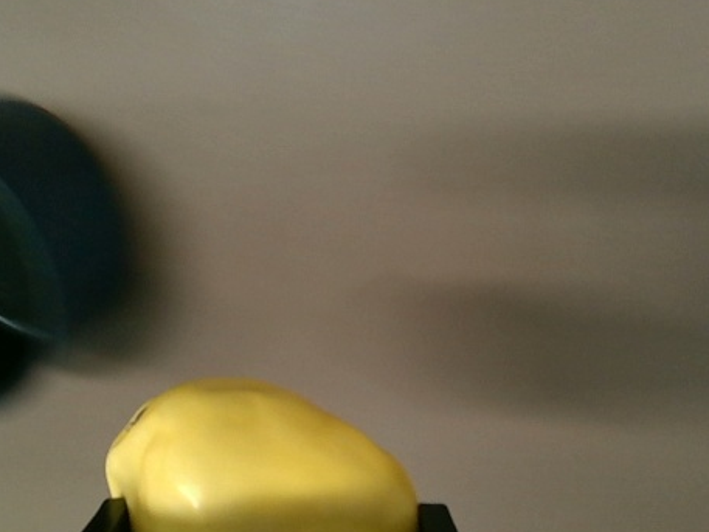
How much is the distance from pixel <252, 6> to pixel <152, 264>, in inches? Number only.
6.0
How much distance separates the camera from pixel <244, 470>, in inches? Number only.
5.2
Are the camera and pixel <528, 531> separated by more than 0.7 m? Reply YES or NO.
NO.
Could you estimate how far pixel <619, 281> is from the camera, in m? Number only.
0.299
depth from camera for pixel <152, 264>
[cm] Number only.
34.8
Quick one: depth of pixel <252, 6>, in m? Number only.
0.291
